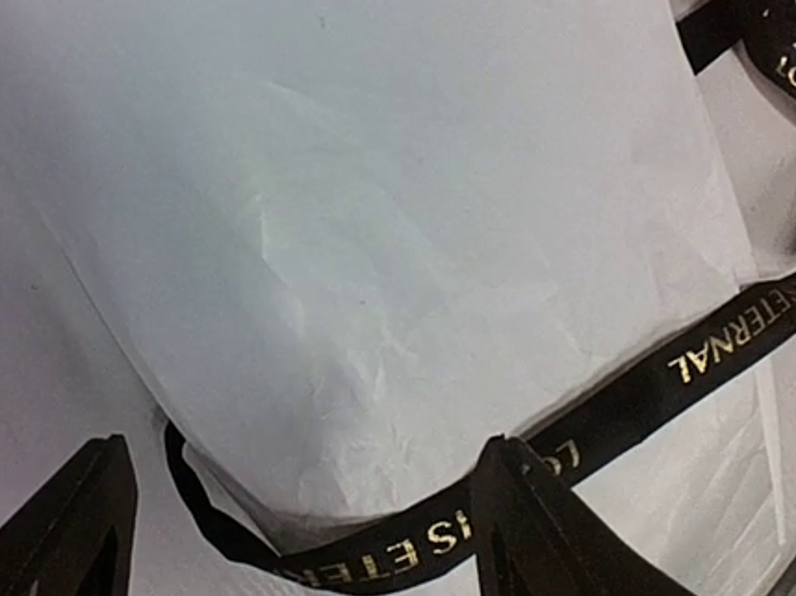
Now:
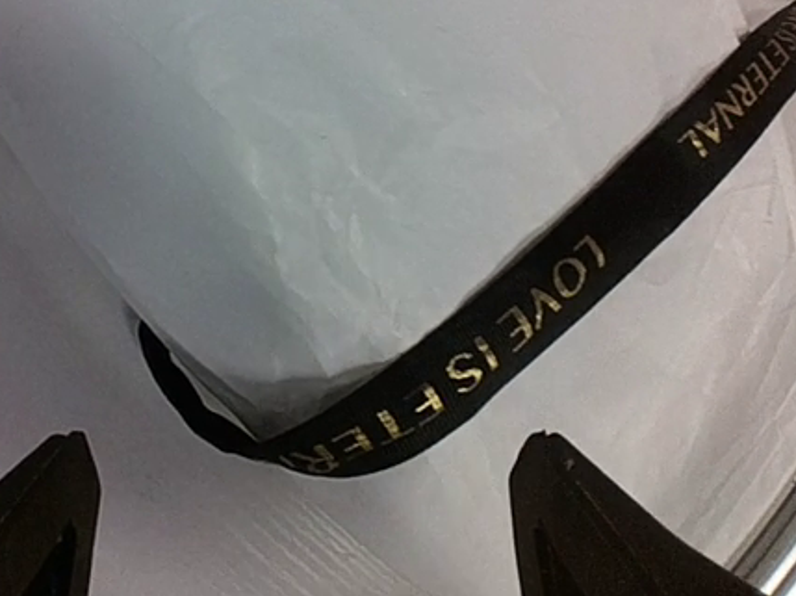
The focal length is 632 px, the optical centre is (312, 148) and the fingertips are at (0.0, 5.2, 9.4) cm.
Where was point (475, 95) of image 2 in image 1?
[491, 271]
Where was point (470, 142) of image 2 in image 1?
[482, 309]
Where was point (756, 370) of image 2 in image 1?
[715, 508]
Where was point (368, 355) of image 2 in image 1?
[381, 483]
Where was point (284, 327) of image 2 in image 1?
[313, 454]
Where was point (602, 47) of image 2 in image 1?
[604, 225]
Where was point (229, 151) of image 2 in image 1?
[281, 306]
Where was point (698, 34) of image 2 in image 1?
[691, 211]
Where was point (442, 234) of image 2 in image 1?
[449, 383]
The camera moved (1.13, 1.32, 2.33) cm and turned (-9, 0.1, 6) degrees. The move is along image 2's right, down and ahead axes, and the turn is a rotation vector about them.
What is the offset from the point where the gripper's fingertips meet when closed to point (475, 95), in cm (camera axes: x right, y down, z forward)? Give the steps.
Same point in image 1: (491, 271)
Lens distortion: too large to triangulate
Depth by eye: about 15.5 cm
Right of the camera = (x - centre x) * depth / focal length = (475 - 312) * 15.5 / 632 = 4.0 cm
Down from the camera = (y - centre y) * depth / focal length = (95 - 148) * 15.5 / 632 = -1.3 cm
Offset = (right, down, depth) - fingertips = (4.0, -1.3, 15.5) - (0.0, 5.2, 9.4) = (4.0, -6.5, 6.1) cm
Between the fingers? no
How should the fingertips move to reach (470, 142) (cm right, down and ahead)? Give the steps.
Same point in image 1: (482, 309)
Lens distortion: too large to triangulate
Depth by eye: about 15.4 cm
Right of the camera = (x - centre x) * depth / focal length = (470 - 312) * 15.4 / 632 = 3.9 cm
Down from the camera = (y - centre y) * depth / focal length = (142 - 148) * 15.4 / 632 = -0.1 cm
Offset = (right, down, depth) - fingertips = (3.9, -0.1, 15.4) - (0.0, 5.2, 9.4) = (3.9, -5.3, 6.0) cm
Between the fingers? no
